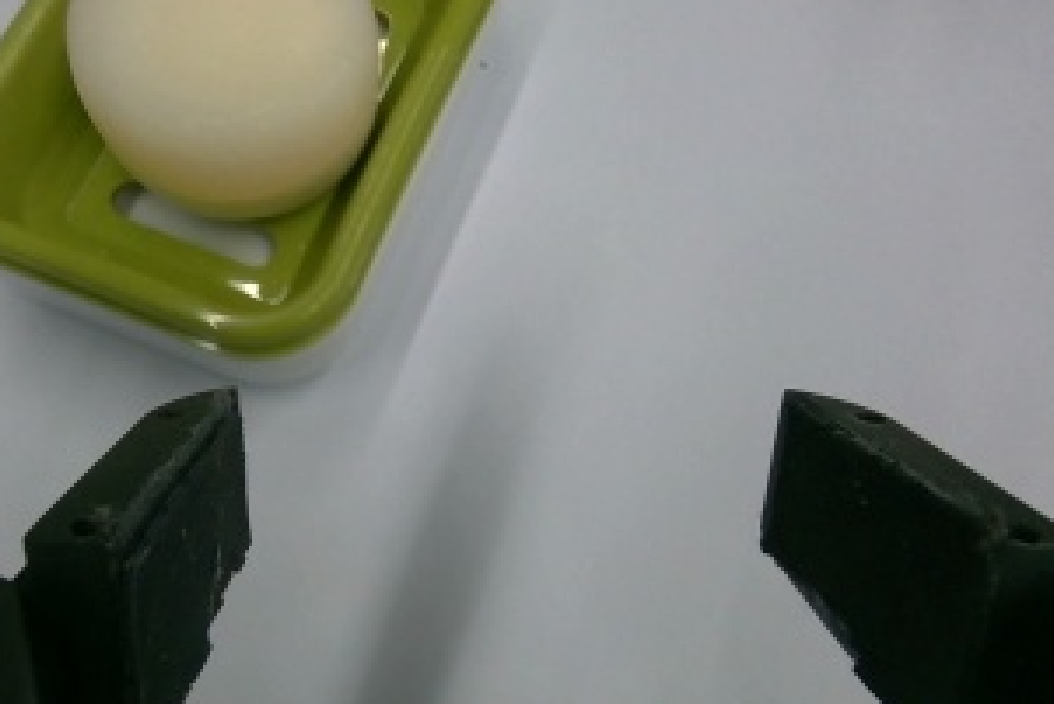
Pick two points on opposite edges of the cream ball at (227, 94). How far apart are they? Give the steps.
Physical size: about 6.4 cm
Edges: (78, 94), (383, 94)
Apparent size = 383 - 78 = 305 px
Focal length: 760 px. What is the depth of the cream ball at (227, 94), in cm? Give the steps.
Distance from the camera = focal length * physical size / apparent size = 760 * 6.4 / 305 = 15.9 cm
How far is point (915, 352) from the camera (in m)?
0.194
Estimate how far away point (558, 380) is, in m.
0.185
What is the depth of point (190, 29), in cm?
15.3
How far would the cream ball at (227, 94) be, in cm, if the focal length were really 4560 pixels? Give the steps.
Distance from the camera = focal length * physical size / apparent size = 4560 * 6.4 / 305 = 95.7 cm
